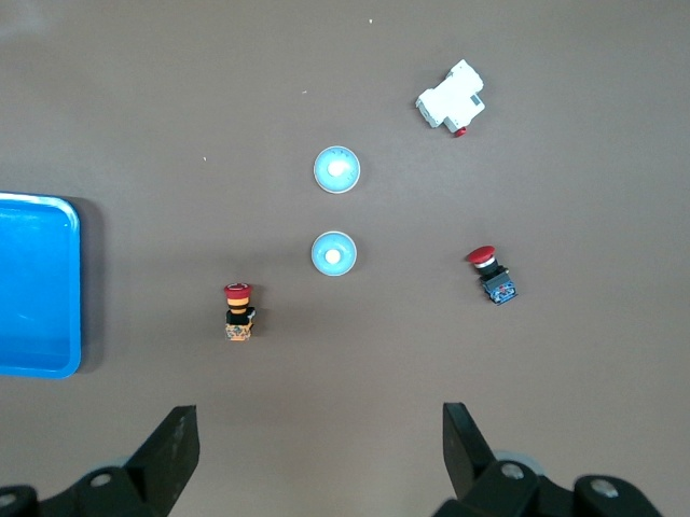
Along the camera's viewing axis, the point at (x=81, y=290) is 61.3 centimeters out.
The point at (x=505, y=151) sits 57.6 centimeters from the camera.
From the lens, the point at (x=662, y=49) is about 55.3 centimeters away.
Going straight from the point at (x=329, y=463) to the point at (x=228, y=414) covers 17.6 centimeters.
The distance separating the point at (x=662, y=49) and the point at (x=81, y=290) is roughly 88.0 centimeters.
